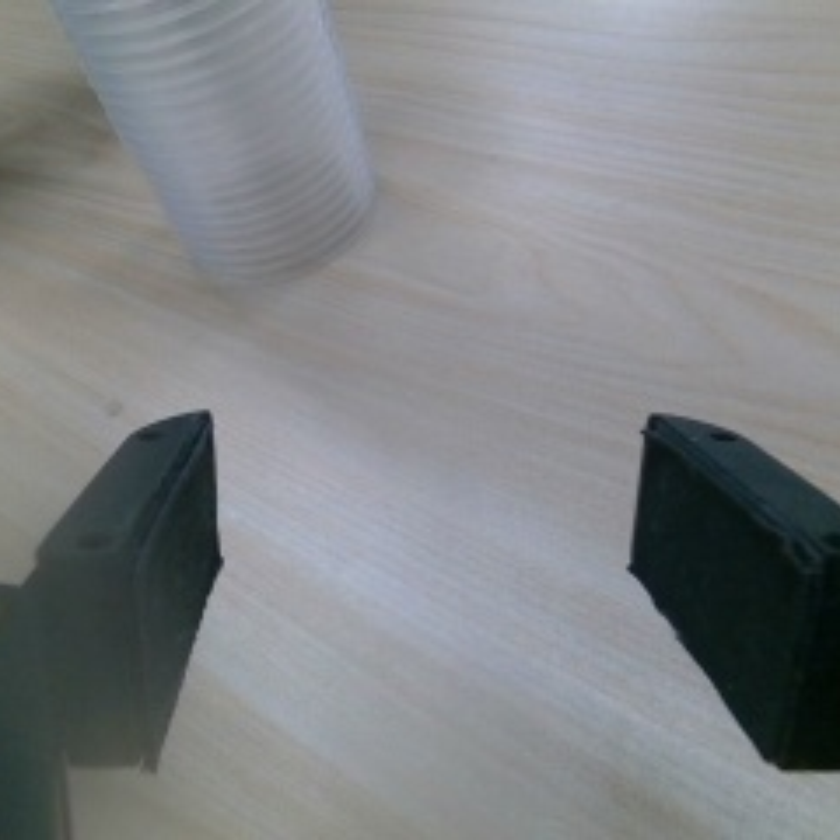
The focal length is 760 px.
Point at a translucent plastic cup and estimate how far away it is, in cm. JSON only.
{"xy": [215, 71], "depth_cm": 19.5}
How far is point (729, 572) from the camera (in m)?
0.081
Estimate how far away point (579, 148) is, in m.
0.244
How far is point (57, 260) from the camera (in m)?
0.282
